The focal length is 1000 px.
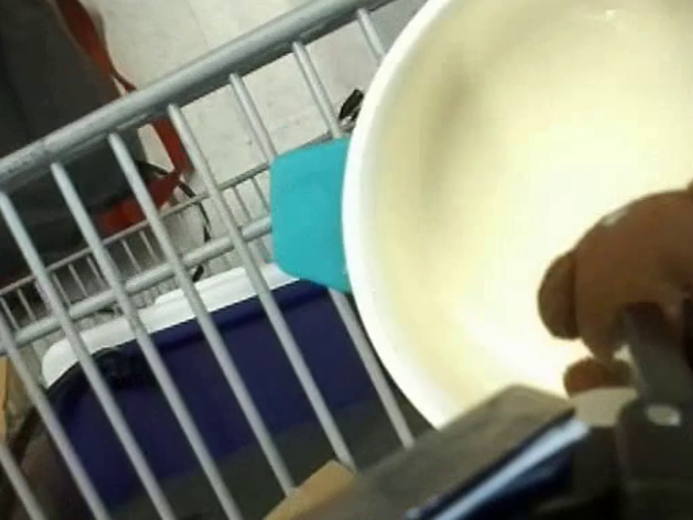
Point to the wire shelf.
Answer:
(172, 91)

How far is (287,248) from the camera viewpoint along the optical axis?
0.23m

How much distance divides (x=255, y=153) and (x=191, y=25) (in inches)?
5.20

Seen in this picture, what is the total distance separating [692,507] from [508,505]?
0.070 feet

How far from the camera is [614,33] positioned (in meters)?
0.22

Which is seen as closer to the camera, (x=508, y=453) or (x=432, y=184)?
(x=508, y=453)

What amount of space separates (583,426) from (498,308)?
122mm

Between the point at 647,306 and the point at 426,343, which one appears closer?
the point at 647,306

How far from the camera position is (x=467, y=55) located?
221 millimetres

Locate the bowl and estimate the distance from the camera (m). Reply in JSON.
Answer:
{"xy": [616, 53], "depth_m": 0.219}

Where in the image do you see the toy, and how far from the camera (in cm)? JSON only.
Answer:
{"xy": [663, 248], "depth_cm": 17.0}

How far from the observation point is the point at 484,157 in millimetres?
234

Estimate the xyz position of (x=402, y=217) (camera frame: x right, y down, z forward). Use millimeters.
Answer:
(13, -10, 228)

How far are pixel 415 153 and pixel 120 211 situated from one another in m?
0.81

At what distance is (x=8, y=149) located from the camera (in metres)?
0.97

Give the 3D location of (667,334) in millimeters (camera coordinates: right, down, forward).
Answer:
(50, 12, 150)

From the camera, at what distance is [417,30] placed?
8.28 inches

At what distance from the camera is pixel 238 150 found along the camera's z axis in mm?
1013

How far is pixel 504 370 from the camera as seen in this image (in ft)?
0.77

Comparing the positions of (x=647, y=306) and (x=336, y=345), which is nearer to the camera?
(x=647, y=306)
